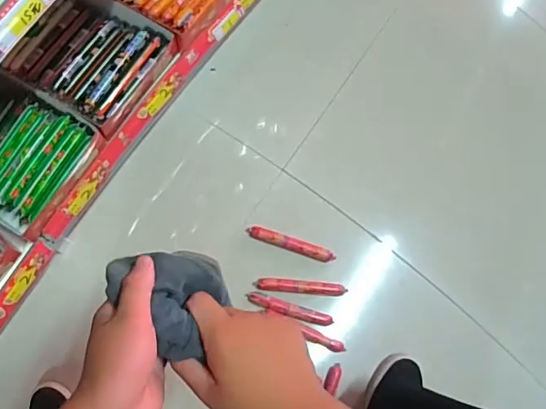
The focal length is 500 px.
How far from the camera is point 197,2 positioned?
809 mm

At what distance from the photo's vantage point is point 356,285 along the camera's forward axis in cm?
101.6

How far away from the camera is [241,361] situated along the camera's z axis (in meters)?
0.358

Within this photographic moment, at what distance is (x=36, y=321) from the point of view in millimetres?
827

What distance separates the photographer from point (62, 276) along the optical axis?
0.868 m

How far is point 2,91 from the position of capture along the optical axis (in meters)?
0.723
